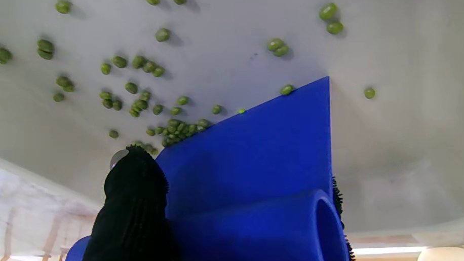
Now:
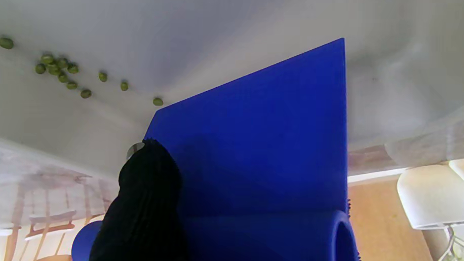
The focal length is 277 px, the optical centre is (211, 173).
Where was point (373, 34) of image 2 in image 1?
[391, 151]
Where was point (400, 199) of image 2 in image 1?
out of view
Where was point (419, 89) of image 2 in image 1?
[429, 197]
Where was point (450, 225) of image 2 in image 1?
out of view
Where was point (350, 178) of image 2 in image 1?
[371, 250]
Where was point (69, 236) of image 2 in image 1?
out of view
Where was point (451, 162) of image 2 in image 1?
out of view
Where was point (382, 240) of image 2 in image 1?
out of view
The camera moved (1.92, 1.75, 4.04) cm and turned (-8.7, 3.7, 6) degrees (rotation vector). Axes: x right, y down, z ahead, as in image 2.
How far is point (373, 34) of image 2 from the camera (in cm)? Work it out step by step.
Match in image 1: (391, 151)
Lens distortion: small
Without the rotation = (391, 151) rotated by (8.7, -3.7, -6) degrees = (366, 92)
Shift in y = 92 - 34 = 58 px
Pixels from centre = 92 - 173 = -81 px
Depth = (focal length * move down - pixels from centre * move ahead) / shift = (277 * 1.75 - (-81) * 4.04) / 58 = (484.75 - (-327.24)) / 58 = 811.99 / 58 = 14.0 cm
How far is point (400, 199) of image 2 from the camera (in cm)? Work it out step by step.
Match in image 1: out of view, so can't triangulate
Estimated depth ~ 32.0 cm
